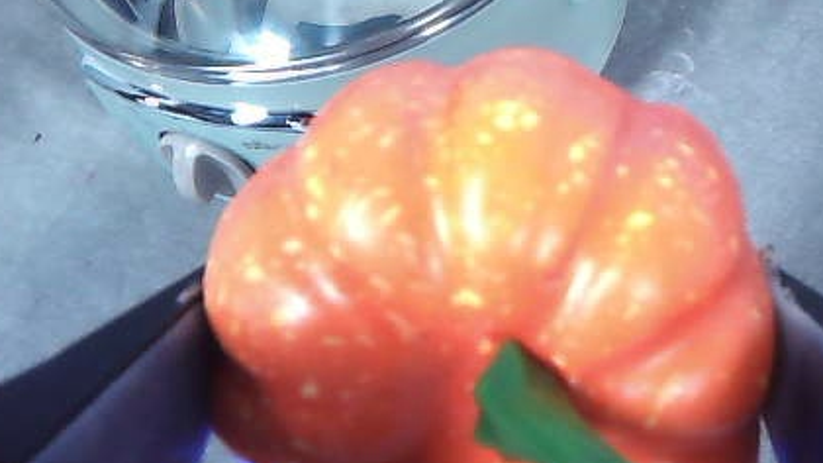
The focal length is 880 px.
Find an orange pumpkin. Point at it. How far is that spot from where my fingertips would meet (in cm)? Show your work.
Where the fingertips would meet: at (489, 283), depth ≈ 13.4 cm
Orange pumpkin: at (467, 208), depth ≈ 9.7 cm
Ahead = object depth - fingertip depth = 9.7 - 13.4 = -3.7 cm
Right of the fingertips ≈ -0.2 cm
Down from the fingertips ≈ -1.5 cm
Distance = sqrt(ahead^2 + right^2 + down^2) = sqrt((-3.7)^2 + (-0.2)^2 + (-1.5)^2) = 4.0 cm
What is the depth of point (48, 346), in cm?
40.5
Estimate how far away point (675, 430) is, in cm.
8.4
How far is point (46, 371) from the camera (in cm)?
8.6
